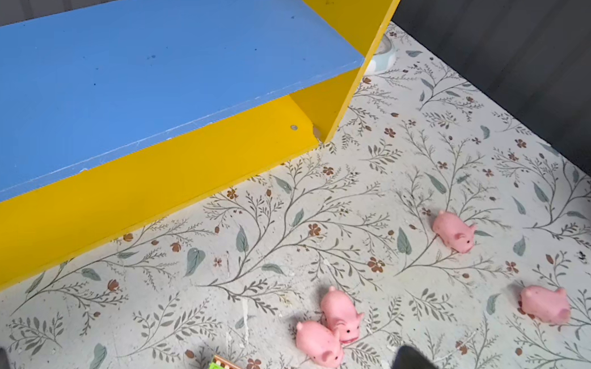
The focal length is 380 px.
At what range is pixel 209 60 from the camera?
0.385m

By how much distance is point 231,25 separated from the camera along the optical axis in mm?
426

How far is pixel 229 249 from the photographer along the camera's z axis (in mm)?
438

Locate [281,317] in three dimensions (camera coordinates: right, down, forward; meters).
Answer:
(-0.020, 0.127, 0.417)

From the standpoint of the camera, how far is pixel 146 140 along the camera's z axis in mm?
313

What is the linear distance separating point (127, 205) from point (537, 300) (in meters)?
0.452

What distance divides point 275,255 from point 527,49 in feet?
1.727

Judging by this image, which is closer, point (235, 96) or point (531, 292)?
point (235, 96)

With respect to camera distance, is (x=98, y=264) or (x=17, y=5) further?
(x=17, y=5)

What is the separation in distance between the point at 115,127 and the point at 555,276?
524 mm

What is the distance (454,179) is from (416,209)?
84 mm

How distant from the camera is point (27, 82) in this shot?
1.004ft

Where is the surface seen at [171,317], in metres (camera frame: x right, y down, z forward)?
(-0.127, 0.126, 0.381)

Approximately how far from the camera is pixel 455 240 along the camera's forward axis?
0.509m

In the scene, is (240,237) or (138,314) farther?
(240,237)

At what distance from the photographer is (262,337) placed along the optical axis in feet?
1.311

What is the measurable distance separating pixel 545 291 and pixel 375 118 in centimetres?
27.3

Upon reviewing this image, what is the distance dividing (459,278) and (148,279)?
0.351m

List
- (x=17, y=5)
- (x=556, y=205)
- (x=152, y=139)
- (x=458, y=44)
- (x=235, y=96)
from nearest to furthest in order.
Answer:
(x=152, y=139) → (x=235, y=96) → (x=17, y=5) → (x=556, y=205) → (x=458, y=44)

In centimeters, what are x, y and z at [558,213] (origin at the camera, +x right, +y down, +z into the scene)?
(32.6, 3.1, 60.2)

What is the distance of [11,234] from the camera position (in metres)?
0.356

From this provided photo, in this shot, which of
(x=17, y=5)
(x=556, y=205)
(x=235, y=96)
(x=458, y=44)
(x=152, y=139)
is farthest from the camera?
(x=458, y=44)

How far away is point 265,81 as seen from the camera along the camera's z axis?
15.33 inches
